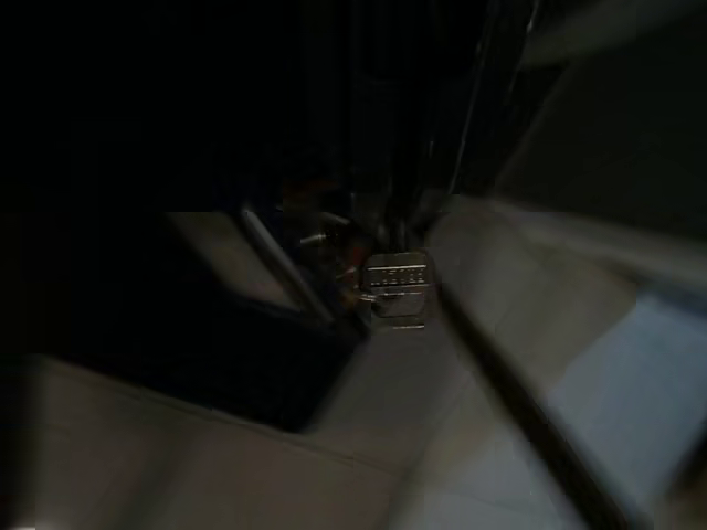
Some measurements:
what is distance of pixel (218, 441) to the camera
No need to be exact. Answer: roughly 81 cm
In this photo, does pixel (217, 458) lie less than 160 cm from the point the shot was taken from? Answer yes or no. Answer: yes
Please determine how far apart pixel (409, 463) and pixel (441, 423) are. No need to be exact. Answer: roughly 12 cm
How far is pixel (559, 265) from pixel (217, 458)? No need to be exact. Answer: roughly 83 cm
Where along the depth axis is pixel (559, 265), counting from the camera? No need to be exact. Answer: roughly 100 cm
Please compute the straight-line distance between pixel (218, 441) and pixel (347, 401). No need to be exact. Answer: roughly 25 cm
